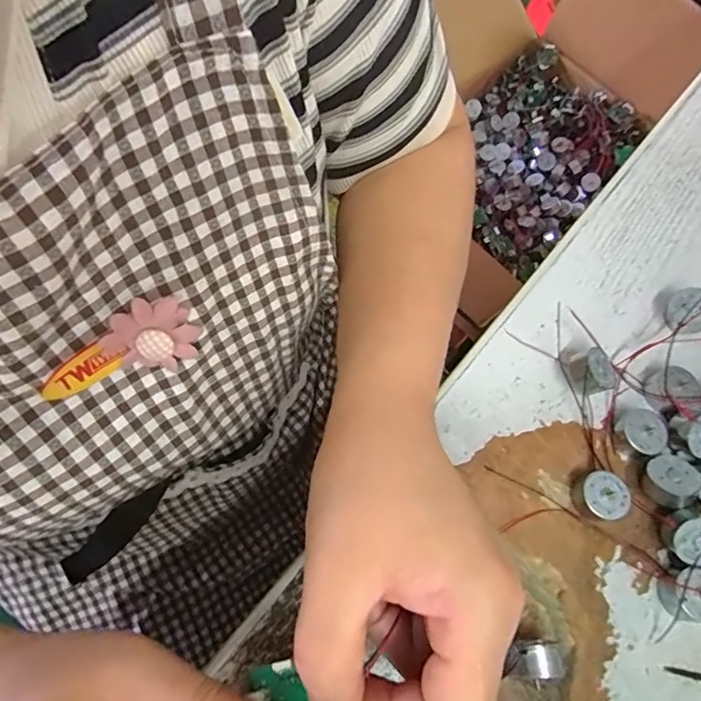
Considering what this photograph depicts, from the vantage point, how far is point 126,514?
33.3 centimetres

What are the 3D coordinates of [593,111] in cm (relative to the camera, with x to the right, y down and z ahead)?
(34.3, -33.6, 70.4)

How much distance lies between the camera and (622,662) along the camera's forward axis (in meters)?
0.227

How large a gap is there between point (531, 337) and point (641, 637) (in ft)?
0.513

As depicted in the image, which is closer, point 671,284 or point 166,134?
point 166,134

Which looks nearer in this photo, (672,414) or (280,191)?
(280,191)

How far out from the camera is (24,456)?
186mm

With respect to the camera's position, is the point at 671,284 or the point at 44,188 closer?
the point at 44,188

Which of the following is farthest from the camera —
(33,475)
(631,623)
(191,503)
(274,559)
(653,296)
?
(274,559)

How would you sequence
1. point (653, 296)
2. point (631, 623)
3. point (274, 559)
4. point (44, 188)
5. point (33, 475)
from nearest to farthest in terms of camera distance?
point (44, 188), point (33, 475), point (631, 623), point (653, 296), point (274, 559)

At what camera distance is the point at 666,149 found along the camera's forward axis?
351 mm

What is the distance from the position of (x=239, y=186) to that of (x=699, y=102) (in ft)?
1.211

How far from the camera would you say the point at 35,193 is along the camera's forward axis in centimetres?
13.9

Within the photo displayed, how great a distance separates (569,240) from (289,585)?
0.857 feet

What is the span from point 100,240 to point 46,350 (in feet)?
0.151

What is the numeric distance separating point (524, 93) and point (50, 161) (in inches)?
30.08

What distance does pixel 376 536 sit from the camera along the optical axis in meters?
0.151

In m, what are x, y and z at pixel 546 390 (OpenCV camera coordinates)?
(0.110, 0.023, 0.277)

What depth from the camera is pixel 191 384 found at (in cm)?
22.0

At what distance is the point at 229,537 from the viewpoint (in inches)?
16.72

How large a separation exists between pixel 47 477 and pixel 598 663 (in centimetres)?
25.8

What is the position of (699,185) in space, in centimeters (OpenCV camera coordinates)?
(23.8, -11.2, 34.1)

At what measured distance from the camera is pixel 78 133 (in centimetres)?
14.2
